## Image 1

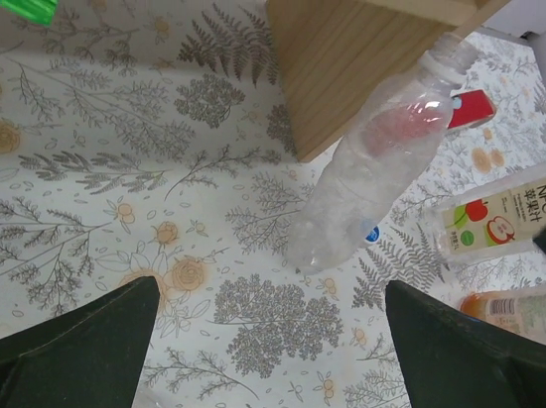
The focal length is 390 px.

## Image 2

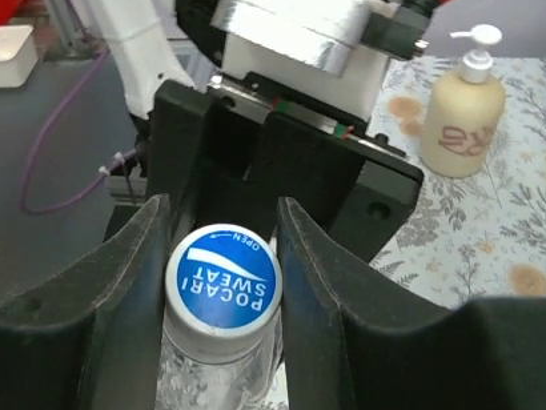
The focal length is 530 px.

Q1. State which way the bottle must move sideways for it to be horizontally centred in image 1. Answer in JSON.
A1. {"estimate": "left"}

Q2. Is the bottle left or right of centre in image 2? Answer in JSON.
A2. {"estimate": "right"}

